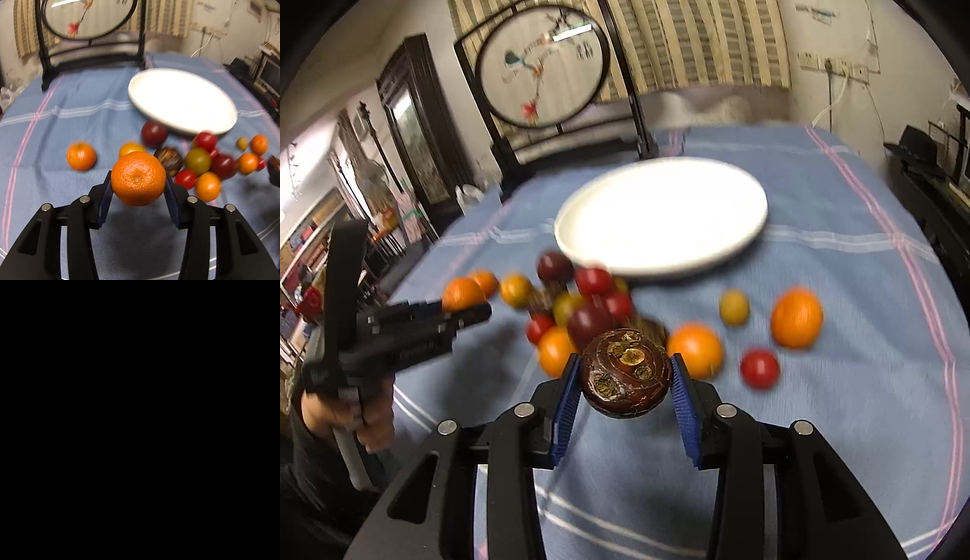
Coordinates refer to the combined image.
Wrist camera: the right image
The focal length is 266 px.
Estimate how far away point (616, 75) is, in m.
0.742
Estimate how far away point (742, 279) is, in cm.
23.2
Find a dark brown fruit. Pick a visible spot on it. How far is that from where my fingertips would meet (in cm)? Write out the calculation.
Where the fingertips would meet: pixel (629, 365), depth: about 12.9 cm
Dark brown fruit: pixel (626, 373), depth: about 10.5 cm
Ahead = object depth - fingertip depth = 10.5 - 12.9 = -2.4 cm
Right of the fingertips: about -0.1 cm
Down from the fingertips: about -0.4 cm
Straight-line distance = sqrt(ahead^2 + right^2 + down^2) = sqrt((-2.4)^2 + (-0.1)^2 + (-0.4)^2) = 2.4 cm
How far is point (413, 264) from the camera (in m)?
1.454
